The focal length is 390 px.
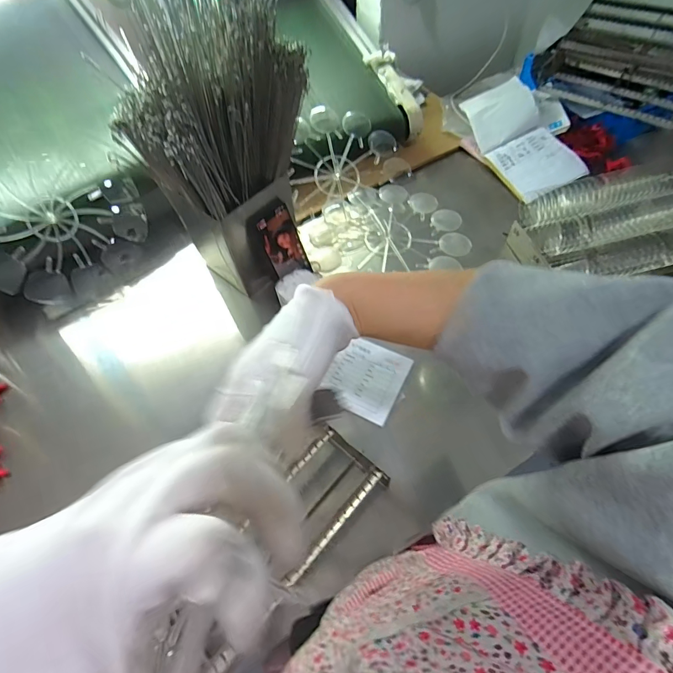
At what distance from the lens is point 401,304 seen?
0.882 ft

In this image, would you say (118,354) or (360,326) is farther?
(118,354)

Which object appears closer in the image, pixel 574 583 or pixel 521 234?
pixel 574 583

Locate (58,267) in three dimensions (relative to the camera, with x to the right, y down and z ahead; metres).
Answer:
(-0.545, -0.136, 0.751)

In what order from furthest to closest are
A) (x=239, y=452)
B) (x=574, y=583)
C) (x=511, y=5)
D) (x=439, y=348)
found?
(x=511, y=5) > (x=439, y=348) > (x=574, y=583) > (x=239, y=452)

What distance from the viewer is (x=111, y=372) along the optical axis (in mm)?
1400

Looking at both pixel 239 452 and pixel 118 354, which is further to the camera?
pixel 118 354

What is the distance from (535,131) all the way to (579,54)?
0.225 metres

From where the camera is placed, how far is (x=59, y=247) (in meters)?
0.742

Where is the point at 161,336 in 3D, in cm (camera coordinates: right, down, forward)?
(-69.3, -0.2, 152.8)

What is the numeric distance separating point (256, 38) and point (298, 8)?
0.705 m

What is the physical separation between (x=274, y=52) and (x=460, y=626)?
62.9cm

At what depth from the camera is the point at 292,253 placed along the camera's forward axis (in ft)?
2.382

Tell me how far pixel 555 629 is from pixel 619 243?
0.725 metres

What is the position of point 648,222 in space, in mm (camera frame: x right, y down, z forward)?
(548, -202, 677)

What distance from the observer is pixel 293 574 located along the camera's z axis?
18.47 inches

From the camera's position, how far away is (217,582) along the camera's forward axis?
114mm

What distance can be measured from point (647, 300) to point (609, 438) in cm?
8.6

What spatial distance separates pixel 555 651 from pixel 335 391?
18.53 inches

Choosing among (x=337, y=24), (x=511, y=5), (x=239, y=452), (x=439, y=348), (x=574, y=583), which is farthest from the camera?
(x=511, y=5)

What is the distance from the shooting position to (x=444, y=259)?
2.538 feet

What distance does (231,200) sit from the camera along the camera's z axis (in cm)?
59.9

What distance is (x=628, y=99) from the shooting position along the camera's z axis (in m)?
0.893
